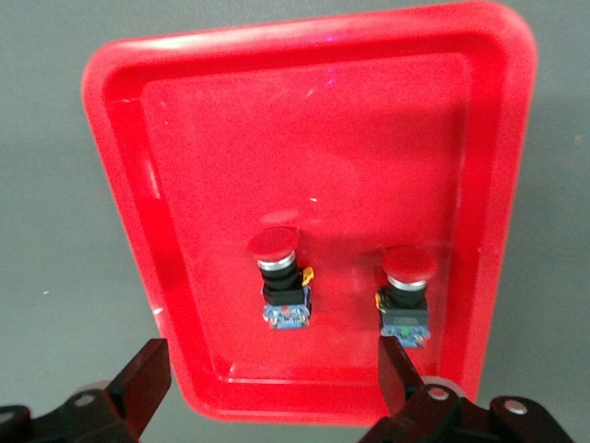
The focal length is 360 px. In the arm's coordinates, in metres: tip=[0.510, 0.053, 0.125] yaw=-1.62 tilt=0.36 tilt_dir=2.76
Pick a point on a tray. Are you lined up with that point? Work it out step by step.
Tray: at (304, 121)
Spot straight below the gripper: (303, 236)
Error right in the picture ≈ 0.002 m
Error up in the picture ≈ 0.088 m
Picture right, in the arm's axes = (cos(yaw), sin(yaw)) = (cos(-1.62), sin(-1.62)) = (-0.049, -0.999)
Picture up, in the arm's axes = (-sin(yaw), cos(yaw)) = (0.999, -0.049)
Move = error right × picture right + error up × picture up = 0.002 × (-0.049, -0.999) + 0.088 × (0.999, -0.049) = (0.088, -0.006) m
New position = tip + move = (0.510, 0.053) + (0.088, -0.006) = (0.598, 0.047) m
Distance to move = √(0.088² + (-0.006)²) = 0.088 m
Lined up (within 0.02 m)? 0.088 ≥ 0.02, so no
